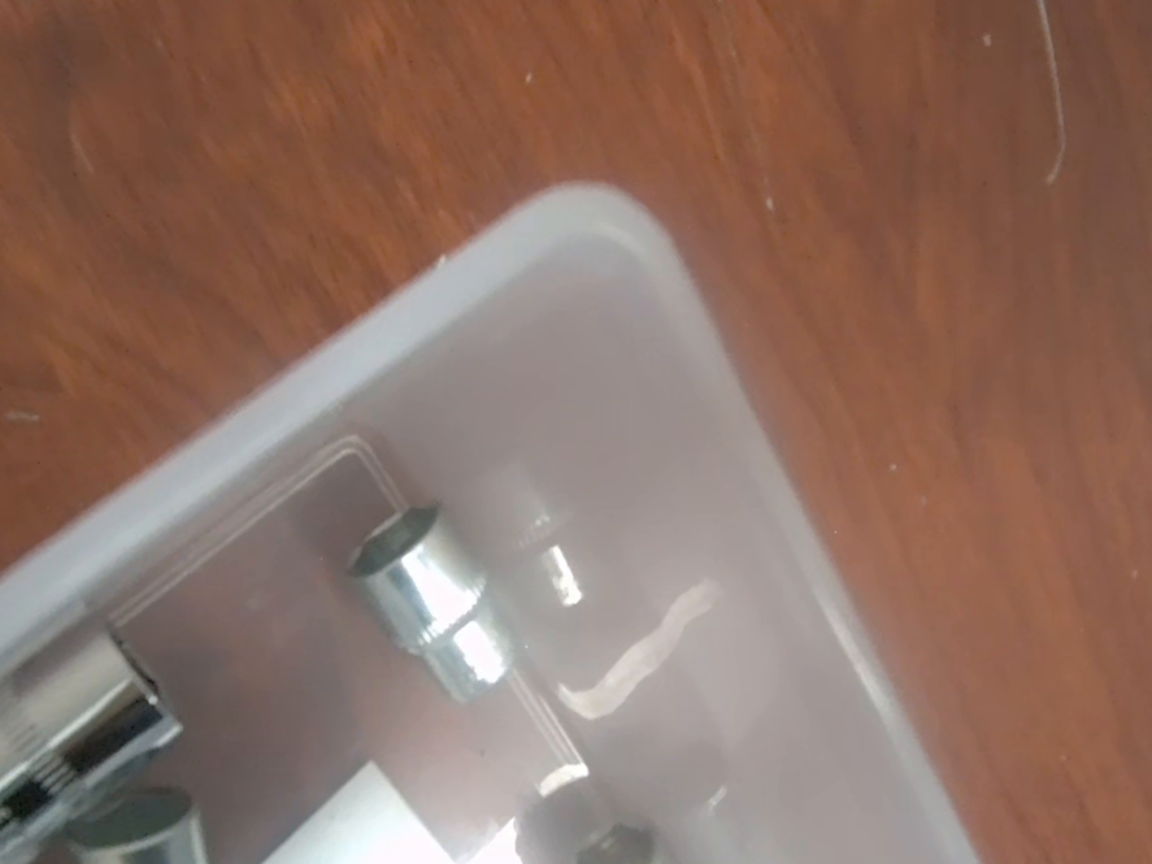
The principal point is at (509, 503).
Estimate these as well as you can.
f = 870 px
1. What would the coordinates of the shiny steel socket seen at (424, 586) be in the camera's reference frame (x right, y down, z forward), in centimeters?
(-1.0, 0.7, 12.4)
